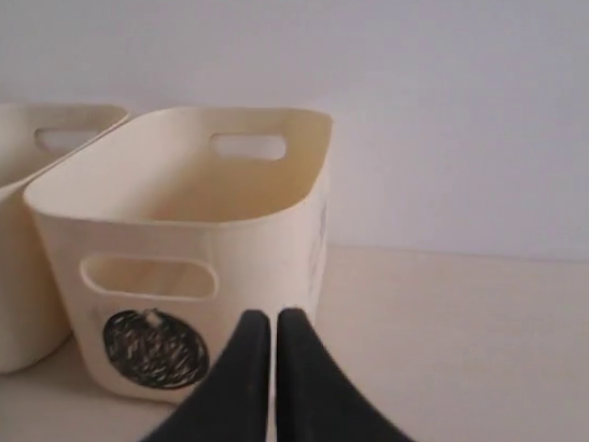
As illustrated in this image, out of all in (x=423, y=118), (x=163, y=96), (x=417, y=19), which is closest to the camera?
(x=417, y=19)

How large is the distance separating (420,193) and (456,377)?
180 mm

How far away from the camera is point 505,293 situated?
0.455m

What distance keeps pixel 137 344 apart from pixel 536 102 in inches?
13.99

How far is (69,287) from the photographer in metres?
0.314

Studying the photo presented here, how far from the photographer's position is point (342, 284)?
475 mm

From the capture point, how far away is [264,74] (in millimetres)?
467

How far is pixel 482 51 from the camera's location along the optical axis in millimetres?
425

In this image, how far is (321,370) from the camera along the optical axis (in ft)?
0.294

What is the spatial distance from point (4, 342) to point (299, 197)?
262 mm

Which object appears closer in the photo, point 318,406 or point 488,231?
point 318,406

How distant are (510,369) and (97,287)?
278mm

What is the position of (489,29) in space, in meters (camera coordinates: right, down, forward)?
(0.152, -0.149, 0.417)

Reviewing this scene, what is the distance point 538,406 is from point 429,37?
0.919ft

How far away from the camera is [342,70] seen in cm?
45.3

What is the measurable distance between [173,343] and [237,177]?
0.738 feet

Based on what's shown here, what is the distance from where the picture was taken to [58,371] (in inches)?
15.03

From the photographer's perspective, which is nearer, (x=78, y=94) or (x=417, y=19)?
(x=417, y=19)

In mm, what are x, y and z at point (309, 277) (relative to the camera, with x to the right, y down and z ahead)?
(10, 37, 347)

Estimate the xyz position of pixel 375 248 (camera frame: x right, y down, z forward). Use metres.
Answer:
(0.080, 0.027, 0.529)

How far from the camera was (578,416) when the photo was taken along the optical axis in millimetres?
336

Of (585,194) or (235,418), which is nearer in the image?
(235,418)

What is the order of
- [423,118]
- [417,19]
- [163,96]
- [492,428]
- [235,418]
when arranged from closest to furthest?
[235,418] → [492,428] → [417,19] → [423,118] → [163,96]
